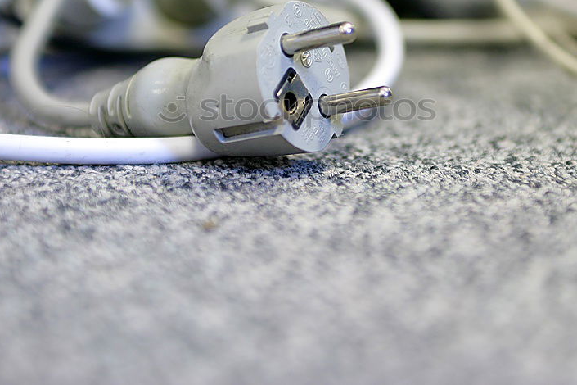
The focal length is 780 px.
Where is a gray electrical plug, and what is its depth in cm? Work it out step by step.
Location: (247, 88)
Endpoints: (92, 115), (387, 88)
Apparent size = √((387 − 92)² + (115 − 88)²) = 296 px
Physical size ≈ 6.8 cm
Depth = focal length × physical size ÷ apparent size = 780 × 6.8 ÷ 296 = 17.9 cm
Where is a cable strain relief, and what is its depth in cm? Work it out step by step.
Location: (110, 111)
Endpoints: (107, 137), (114, 84)
Apparent size = √((114 − 107)² + (137 − 84)²) = 53 px
Physical size ≈ 1.4 cm
Depth = focal length × physical size ÷ apparent size = 780 × 1.4 ÷ 53 = 20.6 cm
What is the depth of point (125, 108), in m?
0.194
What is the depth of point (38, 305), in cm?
14.0
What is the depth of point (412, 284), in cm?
14.5
